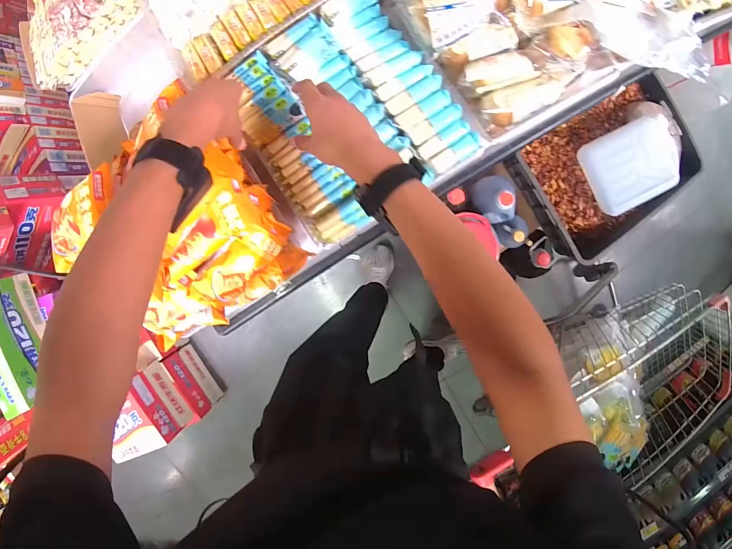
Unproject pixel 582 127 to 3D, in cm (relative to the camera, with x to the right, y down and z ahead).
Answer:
(62.7, -42.6, 88.4)

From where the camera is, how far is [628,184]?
747mm

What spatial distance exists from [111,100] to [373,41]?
0.648m

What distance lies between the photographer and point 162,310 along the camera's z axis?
0.469m

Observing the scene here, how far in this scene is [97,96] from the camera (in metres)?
0.630

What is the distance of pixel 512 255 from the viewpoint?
1.091 metres

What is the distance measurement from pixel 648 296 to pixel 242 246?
112.7 cm

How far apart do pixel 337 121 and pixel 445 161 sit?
204 millimetres

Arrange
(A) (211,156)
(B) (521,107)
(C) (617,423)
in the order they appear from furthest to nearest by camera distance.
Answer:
(C) (617,423) > (B) (521,107) > (A) (211,156)

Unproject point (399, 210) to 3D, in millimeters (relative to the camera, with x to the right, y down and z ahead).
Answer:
(29, -55, 318)

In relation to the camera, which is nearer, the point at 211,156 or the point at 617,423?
the point at 211,156

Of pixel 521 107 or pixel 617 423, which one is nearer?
pixel 521 107

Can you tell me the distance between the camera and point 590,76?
53.1 cm

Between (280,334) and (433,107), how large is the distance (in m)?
1.311

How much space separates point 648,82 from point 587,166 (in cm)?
45.5

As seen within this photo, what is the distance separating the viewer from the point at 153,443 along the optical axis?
112.4 cm

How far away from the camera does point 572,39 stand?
1.350 ft

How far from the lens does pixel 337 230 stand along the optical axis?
1.734 ft

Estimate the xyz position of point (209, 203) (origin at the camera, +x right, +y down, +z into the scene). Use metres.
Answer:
(-0.164, -0.075, 0.364)

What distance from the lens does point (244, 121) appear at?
1.573ft

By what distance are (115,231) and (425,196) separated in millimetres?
241

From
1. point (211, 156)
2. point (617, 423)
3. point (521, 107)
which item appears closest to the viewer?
point (211, 156)
